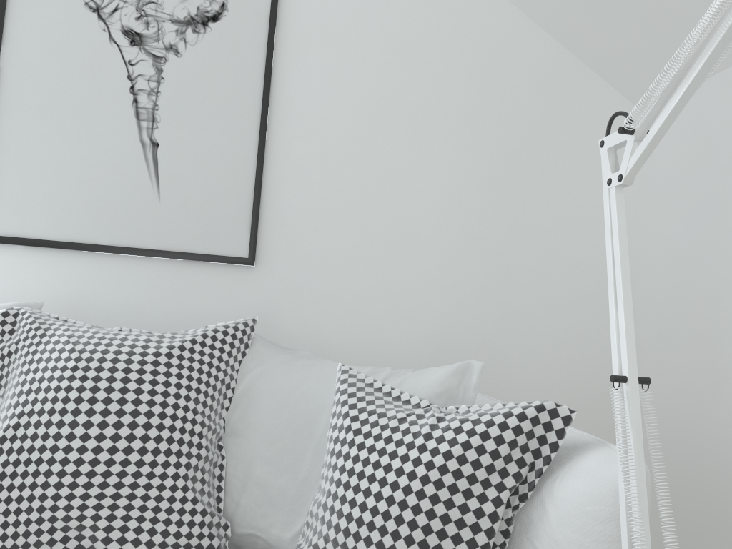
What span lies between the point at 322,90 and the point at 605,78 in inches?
34.6

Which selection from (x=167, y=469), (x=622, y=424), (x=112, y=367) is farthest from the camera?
(x=112, y=367)

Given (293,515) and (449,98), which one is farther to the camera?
(449,98)

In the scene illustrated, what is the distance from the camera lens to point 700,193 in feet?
5.52

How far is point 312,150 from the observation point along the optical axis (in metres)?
1.79

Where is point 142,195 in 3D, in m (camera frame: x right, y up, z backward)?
(-0.60, 0.21, -1.70)

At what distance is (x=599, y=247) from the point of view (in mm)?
1929

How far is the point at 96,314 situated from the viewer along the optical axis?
5.48 feet

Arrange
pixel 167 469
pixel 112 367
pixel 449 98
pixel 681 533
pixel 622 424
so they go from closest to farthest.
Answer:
pixel 622 424 < pixel 167 469 < pixel 112 367 < pixel 681 533 < pixel 449 98

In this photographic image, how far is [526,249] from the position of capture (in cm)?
189

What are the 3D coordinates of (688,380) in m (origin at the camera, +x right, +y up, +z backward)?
(0.85, -0.28, -1.67)

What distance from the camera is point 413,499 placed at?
2.99 ft

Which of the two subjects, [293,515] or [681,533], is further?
[681,533]

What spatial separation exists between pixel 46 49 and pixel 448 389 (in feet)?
4.52

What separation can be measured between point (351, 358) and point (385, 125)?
2.22ft

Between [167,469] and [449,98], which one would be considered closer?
[167,469]

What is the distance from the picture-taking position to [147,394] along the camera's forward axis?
3.84 feet

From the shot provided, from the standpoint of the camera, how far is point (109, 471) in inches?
42.5

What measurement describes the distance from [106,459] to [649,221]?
1599mm

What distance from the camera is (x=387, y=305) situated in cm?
181

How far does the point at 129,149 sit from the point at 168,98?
176 millimetres

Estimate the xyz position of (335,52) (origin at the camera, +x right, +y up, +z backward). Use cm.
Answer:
(-9, 64, -182)

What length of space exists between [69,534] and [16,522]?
9cm
